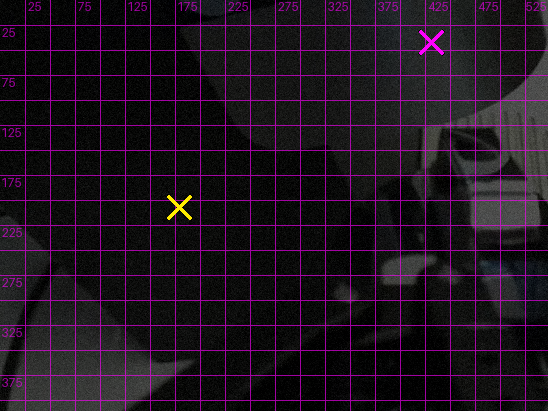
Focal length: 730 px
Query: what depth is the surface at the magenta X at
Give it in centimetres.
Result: around 33.3 centimetres
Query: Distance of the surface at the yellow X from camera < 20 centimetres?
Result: no
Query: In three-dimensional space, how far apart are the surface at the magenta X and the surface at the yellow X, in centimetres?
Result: around 19.4 centimetres
